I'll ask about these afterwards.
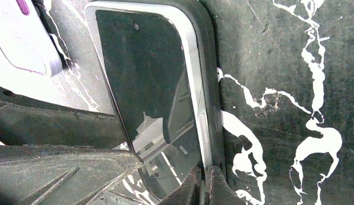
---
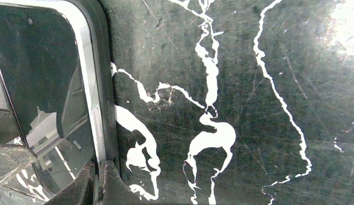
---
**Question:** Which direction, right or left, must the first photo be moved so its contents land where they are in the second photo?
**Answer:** left

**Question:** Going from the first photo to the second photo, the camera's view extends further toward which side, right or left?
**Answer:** right

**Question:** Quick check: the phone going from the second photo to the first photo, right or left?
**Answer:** right

